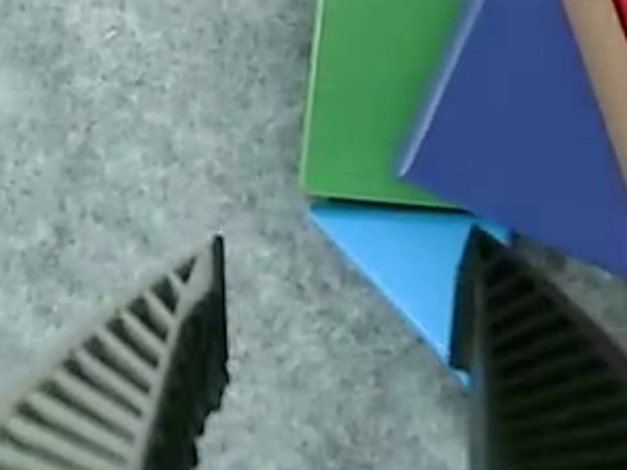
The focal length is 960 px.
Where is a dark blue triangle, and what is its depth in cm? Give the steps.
Location: (511, 142)
Edges: (400, 156), (592, 90)
Apparent span = √((592 − 400)² + (156 − 90)²) = 203 px
Physical span ≈ 3.1 cm
Depth = focal length × physical span ÷ apparent span = 960 × 3.1 ÷ 203 = 14.7 cm
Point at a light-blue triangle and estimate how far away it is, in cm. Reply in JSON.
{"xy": [407, 248], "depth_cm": 15.6}
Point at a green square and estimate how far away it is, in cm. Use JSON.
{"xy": [380, 41], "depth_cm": 15.4}
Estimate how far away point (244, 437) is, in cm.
16.8
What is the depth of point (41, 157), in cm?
17.1
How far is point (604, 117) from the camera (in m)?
0.150
